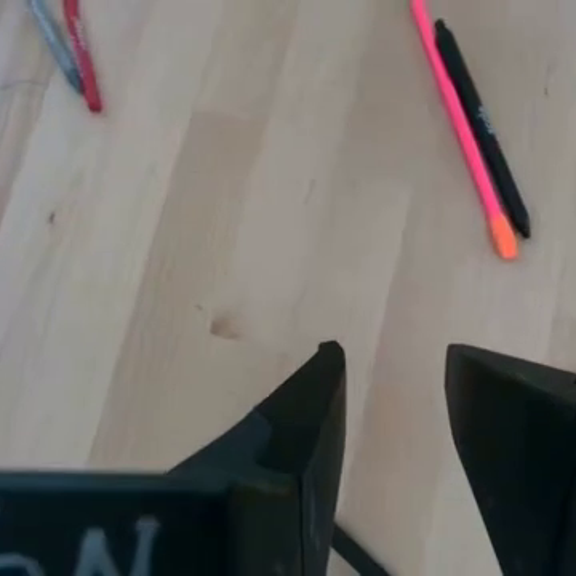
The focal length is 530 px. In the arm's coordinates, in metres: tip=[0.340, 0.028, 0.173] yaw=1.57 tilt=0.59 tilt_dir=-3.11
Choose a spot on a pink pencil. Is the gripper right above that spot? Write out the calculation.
Pink pencil: at (503, 237)
Going straight down, the gripper lands at: (371, 397)
Gap right in the picture ≈ 0.075 m
Gap up in the picture ≈ 0.088 m
Picture right, in the arm's axes = (cos(yaw), sin(yaw)) = (cos(1.57), sin(1.57)) = (0.001, 1.000)
Picture up, in the arm's axes = (-sin(yaw), cos(yaw)) = (-1.000, 0.001)
Move = gap right × picture right + gap up × picture up = 0.075 × (0.001, 1.000) + 0.088 × (-1.000, 0.001) = (-0.088, 0.075) m
New position = tip + move = (0.340, 0.028) + (-0.088, 0.075) = (0.252, 0.103) m
Length of the move = √((-0.088)² + 0.075²) = 0.116 m
Lined up (within 0.02 m)? 0.116 ≥ 0.02, so no
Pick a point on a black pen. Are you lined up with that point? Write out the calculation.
Black pen: at (453, 63)
Going straight down, the gripper lands at: (371, 397)
Gap right in the picture ≈ 0.051 m
Gap up in the picture ≈ 0.198 m
Picture right, in the arm's axes = (cos(yaw), sin(yaw)) = (cos(1.57), sin(1.57)) = (0.001, 1.000)
Picture up, in the arm's axes = (-sin(yaw), cos(yaw)) = (-1.000, 0.001)
Move = gap right × picture right + gap up × picture up = 0.051 × (0.001, 1.000) + 0.198 × (-1.000, 0.001) = (-0.198, 0.051) m
New position = tip + move = (0.340, 0.028) + (-0.198, 0.051) = (0.142, 0.079) m
Length of the move = √((-0.198)² + 0.051²) = 0.204 m
Lined up (within 0.02 m)? 0.204 ≥ 0.02, so no
